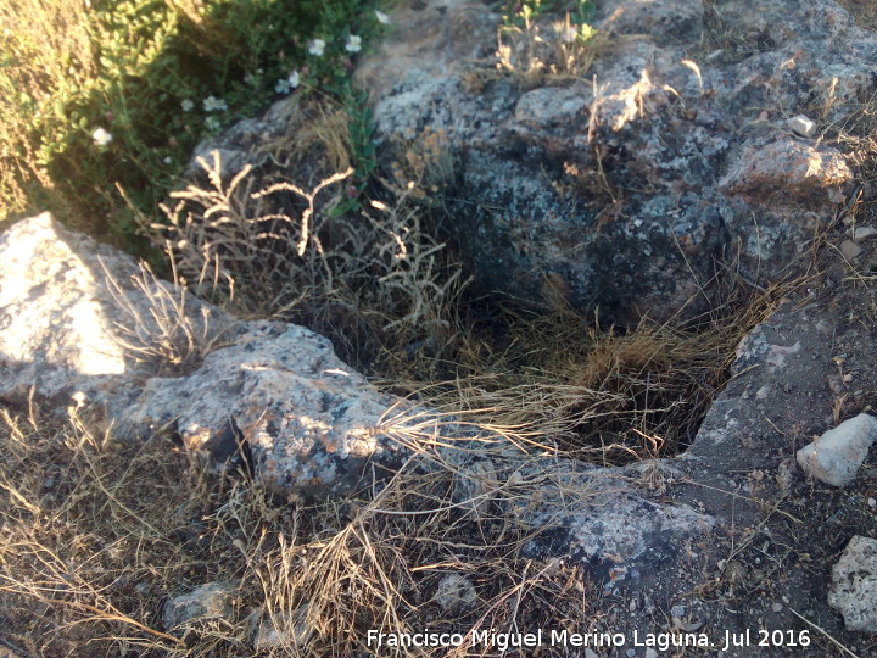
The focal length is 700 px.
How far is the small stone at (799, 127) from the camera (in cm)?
268.6
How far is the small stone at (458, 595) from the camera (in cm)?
196.5
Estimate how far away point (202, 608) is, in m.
1.98
